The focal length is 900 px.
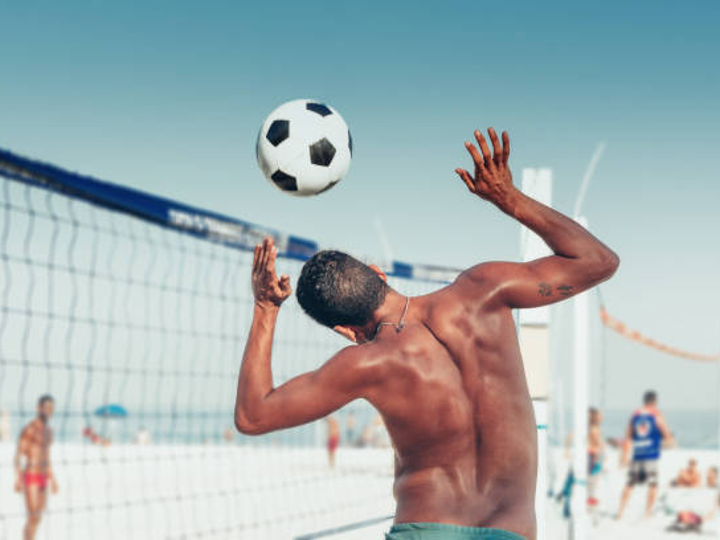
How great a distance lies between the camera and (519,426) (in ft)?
8.26

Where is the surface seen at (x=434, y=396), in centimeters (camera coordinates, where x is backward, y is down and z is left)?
(-245, 34, -20)

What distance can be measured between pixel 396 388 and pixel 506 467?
14.8 inches

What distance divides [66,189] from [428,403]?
2179mm

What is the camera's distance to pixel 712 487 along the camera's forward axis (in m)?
14.6

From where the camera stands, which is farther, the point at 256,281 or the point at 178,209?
the point at 178,209

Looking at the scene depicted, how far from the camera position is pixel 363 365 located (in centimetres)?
245

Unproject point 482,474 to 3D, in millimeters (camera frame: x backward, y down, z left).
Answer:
(-2477, 564, -338)

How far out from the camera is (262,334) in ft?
8.56

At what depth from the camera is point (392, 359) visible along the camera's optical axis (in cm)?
246

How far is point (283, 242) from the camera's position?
5122 mm

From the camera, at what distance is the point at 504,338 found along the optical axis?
255 centimetres

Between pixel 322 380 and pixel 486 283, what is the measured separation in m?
0.55

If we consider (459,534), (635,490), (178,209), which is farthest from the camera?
(635,490)

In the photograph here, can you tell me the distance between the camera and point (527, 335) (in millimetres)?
4184

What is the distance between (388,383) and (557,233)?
64 cm

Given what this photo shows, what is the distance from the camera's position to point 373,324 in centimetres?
259

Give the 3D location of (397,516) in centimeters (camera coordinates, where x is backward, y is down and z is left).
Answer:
(-253, 69, -11)

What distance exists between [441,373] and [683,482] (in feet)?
44.3

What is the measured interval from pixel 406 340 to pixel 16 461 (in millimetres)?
6846

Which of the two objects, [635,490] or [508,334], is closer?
[508,334]

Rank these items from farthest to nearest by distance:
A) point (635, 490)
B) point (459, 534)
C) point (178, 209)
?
point (635, 490)
point (178, 209)
point (459, 534)

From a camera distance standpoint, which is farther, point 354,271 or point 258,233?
point 258,233
